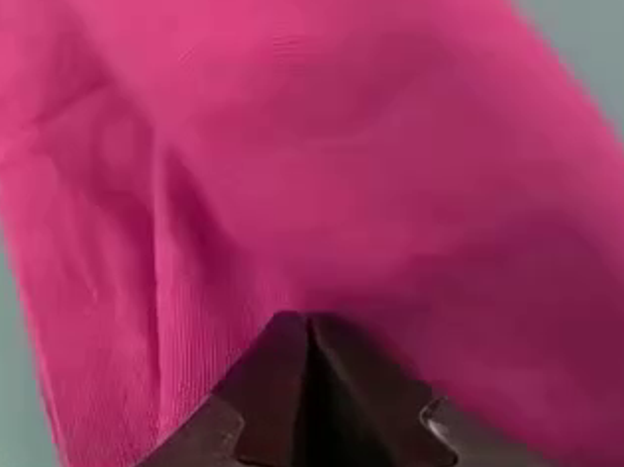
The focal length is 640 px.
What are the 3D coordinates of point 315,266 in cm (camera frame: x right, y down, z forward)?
(0.0, 0.6, 11.2)

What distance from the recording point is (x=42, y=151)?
0.131 metres

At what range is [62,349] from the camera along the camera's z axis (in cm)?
12.0

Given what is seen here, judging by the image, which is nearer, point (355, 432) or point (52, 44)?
point (355, 432)

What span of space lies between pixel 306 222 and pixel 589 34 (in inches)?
2.70

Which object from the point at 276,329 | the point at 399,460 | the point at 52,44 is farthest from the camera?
the point at 52,44

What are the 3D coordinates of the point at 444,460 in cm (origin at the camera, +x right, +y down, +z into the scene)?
(1.2, 2.1, 6.2)

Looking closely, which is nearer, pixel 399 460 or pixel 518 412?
pixel 399 460

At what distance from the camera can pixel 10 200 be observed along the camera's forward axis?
0.429ft

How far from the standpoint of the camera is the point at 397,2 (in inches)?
4.73

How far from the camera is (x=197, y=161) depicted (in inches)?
4.74

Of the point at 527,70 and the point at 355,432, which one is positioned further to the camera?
the point at 527,70

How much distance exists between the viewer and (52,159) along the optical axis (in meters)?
0.130

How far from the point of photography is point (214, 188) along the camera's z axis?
4.67 inches

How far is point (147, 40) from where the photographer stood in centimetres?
12.8

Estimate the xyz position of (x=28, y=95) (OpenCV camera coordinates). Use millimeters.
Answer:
(-63, -30, 136)

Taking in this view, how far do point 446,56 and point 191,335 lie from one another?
67 mm

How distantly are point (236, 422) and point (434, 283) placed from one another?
0.051 metres

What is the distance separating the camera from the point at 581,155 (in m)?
0.109

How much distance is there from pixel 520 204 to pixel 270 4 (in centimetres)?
5.9

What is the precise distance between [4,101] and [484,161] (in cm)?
10.3

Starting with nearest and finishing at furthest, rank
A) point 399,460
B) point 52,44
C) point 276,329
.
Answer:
point 399,460
point 276,329
point 52,44
